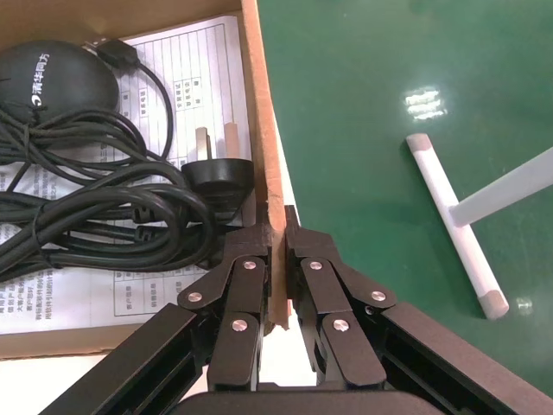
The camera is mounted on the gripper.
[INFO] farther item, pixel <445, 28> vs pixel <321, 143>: Pixel <445, 28>.
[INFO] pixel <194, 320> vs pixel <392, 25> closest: Pixel <194, 320>.
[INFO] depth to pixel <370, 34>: 122.4cm.
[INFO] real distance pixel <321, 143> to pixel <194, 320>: 102.9cm.
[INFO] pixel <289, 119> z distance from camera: 110.2cm.
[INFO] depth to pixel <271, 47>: 116.9cm.
